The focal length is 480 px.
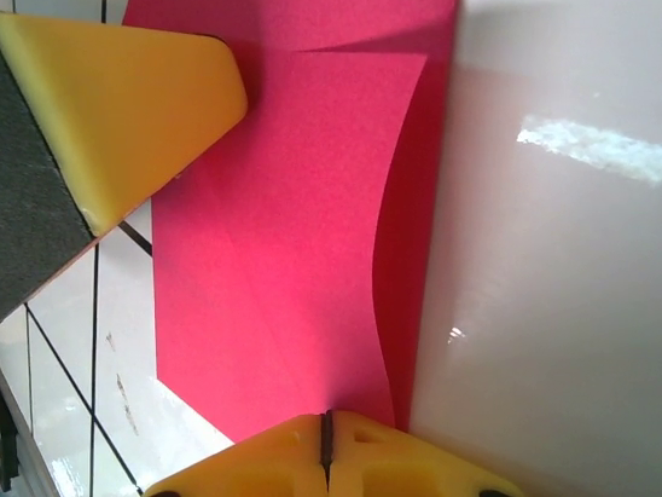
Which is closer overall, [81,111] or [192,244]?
[81,111]

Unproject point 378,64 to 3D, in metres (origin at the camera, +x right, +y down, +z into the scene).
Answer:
(0.007, -0.029, 0.076)

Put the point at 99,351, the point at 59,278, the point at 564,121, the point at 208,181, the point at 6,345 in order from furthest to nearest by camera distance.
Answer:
the point at 6,345, the point at 59,278, the point at 99,351, the point at 208,181, the point at 564,121

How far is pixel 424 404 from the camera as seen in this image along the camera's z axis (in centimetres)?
8.0

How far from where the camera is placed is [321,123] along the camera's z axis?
8.5cm

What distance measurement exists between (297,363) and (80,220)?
5.0 centimetres

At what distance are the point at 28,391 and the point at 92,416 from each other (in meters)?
0.122

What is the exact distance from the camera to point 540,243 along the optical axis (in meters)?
0.064

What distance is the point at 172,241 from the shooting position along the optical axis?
0.432 feet

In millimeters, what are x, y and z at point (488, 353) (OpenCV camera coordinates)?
(23, 16, 71)

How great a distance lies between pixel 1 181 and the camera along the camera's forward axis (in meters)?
0.071

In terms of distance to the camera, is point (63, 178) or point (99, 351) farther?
point (99, 351)

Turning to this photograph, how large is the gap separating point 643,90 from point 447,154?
0.082ft

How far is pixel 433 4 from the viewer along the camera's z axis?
6.9 cm

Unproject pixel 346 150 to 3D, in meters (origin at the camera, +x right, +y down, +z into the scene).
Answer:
(0.003, -0.017, 0.082)

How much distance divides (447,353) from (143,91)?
0.066 meters

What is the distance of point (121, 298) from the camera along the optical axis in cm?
16.6

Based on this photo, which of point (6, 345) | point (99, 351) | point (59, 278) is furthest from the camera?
point (6, 345)

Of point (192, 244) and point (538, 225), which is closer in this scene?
point (538, 225)

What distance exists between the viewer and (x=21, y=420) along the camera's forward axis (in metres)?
0.327

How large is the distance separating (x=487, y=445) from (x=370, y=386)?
0.022 meters

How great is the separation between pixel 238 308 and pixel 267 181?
0.107 ft

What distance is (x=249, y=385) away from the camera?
0.113 meters
